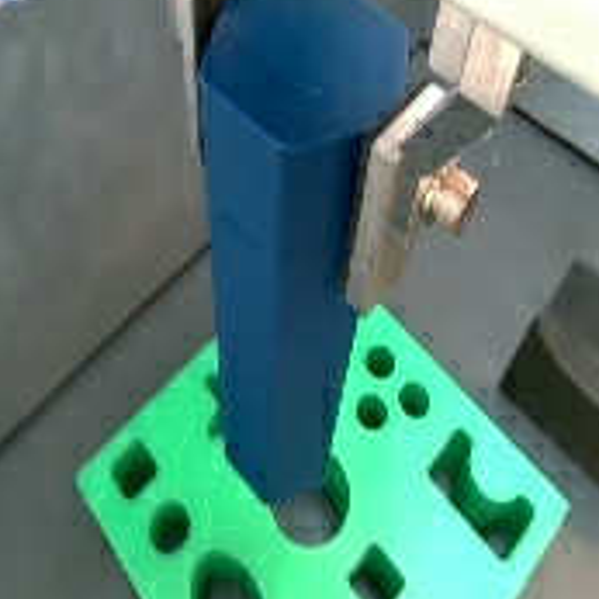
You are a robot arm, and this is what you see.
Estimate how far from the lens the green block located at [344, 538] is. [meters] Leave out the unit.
0.34
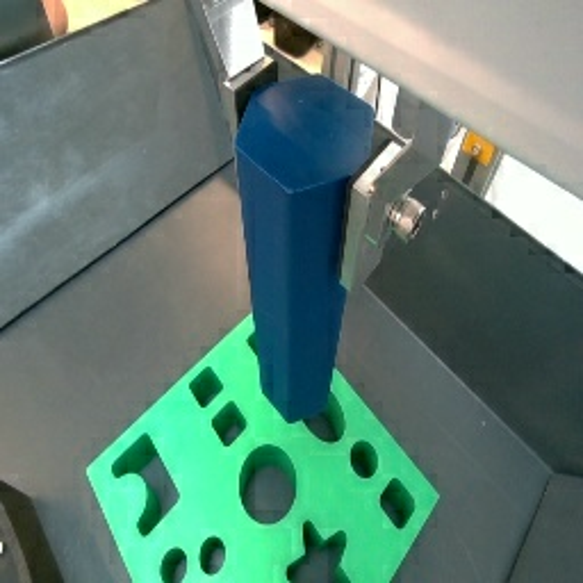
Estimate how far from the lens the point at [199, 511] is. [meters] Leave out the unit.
0.31
